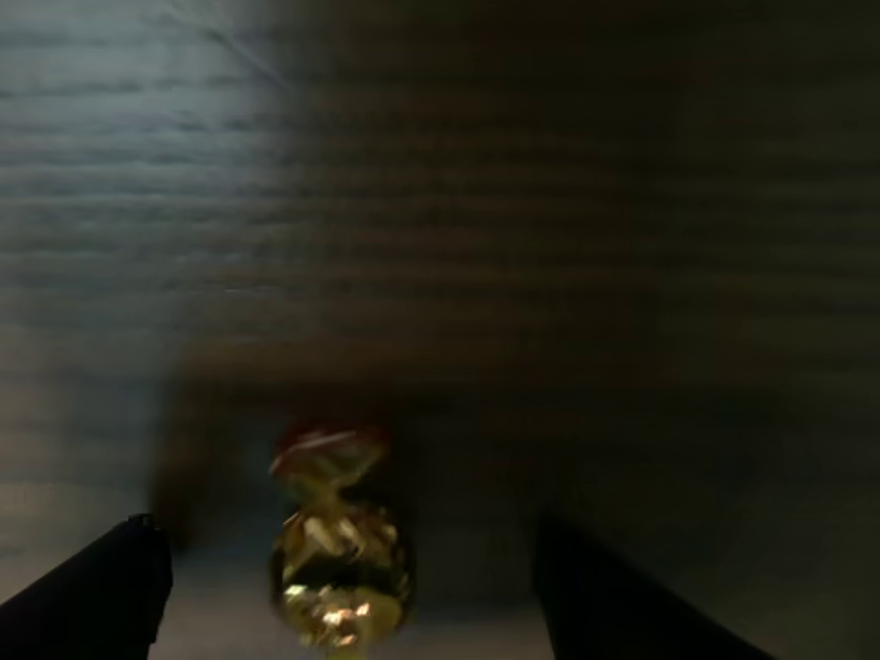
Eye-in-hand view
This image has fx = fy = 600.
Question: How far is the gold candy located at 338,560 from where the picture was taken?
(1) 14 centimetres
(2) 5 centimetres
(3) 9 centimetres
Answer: 3

